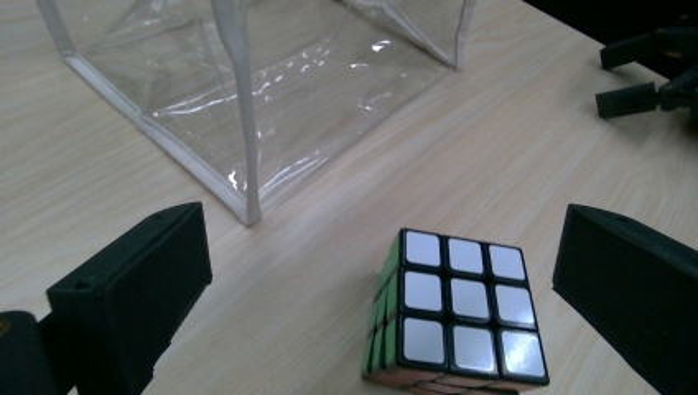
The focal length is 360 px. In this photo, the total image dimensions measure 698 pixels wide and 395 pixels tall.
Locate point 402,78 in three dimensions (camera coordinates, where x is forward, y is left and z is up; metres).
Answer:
(0.311, -0.046, 0.104)

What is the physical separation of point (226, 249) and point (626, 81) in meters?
0.427

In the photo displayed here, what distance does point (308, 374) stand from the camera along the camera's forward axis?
16.9cm

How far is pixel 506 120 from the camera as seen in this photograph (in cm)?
30.2

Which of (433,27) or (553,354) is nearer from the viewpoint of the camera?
(553,354)

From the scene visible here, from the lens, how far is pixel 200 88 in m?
0.266

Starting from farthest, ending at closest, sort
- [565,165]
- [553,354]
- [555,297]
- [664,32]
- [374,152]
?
[664,32] > [565,165] > [374,152] > [555,297] > [553,354]

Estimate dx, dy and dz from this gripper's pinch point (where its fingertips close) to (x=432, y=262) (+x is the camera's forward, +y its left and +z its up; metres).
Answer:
(0.034, -0.025, -0.019)

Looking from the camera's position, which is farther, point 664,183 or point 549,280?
point 664,183

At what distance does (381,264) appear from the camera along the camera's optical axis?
20.8 centimetres

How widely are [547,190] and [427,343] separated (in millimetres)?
188

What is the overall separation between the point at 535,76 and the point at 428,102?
135 millimetres

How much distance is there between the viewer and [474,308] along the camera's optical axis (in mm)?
139

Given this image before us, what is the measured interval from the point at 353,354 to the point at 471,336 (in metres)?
0.068

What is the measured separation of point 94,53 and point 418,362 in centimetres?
31.1

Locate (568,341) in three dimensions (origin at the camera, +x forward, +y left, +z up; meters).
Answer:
(0.198, -0.123, -0.080)

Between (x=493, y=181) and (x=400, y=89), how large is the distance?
109 millimetres

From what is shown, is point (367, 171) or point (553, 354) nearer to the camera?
point (553, 354)

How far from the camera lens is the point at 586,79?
1.195ft

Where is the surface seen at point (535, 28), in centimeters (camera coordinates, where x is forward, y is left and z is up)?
(41.2, -21.7, 19.7)

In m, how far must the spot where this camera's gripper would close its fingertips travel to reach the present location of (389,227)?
0.111

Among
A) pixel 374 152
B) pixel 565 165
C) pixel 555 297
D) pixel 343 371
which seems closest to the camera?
pixel 343 371

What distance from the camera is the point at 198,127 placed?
244 mm

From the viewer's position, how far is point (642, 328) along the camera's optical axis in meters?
0.067

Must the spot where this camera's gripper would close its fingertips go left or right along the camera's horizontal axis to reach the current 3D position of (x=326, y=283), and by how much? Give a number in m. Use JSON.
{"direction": "left", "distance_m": 0.022}

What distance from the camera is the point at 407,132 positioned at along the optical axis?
0.275 meters

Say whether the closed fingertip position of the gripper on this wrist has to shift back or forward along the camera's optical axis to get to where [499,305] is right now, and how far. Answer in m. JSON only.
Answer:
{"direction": "forward", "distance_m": 0.027}
